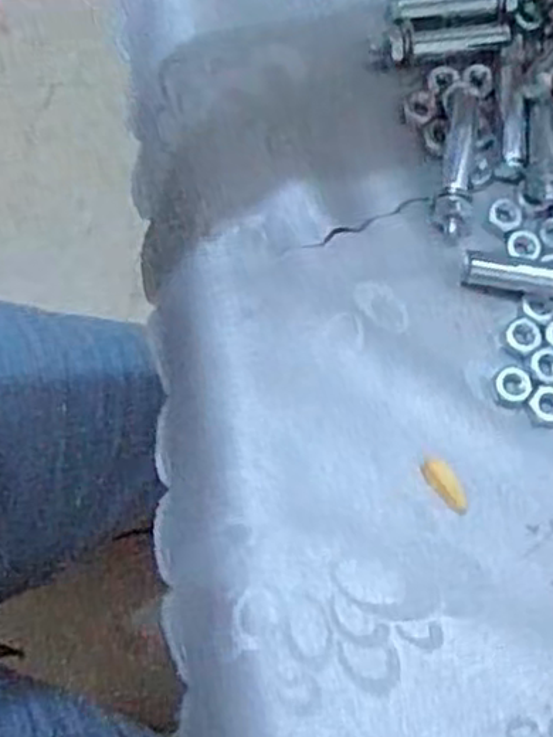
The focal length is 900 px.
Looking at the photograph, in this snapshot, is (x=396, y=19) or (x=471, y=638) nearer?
(x=471, y=638)

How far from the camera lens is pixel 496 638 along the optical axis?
29.5 cm

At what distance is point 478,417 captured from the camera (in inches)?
12.33

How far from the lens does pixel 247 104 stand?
1.145 ft

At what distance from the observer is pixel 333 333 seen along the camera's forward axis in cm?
31.8

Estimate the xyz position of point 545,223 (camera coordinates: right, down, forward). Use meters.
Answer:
(0.100, -0.054, 0.334)

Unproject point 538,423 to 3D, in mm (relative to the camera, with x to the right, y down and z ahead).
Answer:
(92, 19, 313)

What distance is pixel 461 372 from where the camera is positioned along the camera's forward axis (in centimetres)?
31.7

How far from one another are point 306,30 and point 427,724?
259 mm

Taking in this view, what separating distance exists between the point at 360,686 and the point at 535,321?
14.1cm

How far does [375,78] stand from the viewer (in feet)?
1.14

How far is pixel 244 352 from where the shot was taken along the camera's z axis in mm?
323

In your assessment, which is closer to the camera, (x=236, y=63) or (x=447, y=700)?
(x=447, y=700)

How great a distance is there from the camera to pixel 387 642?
29.0 centimetres

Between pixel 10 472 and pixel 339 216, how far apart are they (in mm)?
262

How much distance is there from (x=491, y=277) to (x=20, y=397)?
303 millimetres

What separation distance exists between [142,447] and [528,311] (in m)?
0.30

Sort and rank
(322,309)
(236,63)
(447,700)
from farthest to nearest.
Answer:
1. (236,63)
2. (322,309)
3. (447,700)

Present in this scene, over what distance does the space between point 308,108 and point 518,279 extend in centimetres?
10.4

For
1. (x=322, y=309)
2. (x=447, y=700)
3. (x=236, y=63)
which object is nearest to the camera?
(x=447, y=700)

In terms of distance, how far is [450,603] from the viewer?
0.969 feet

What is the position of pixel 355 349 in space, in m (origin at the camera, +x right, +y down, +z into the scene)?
(0.028, -0.007, 0.317)
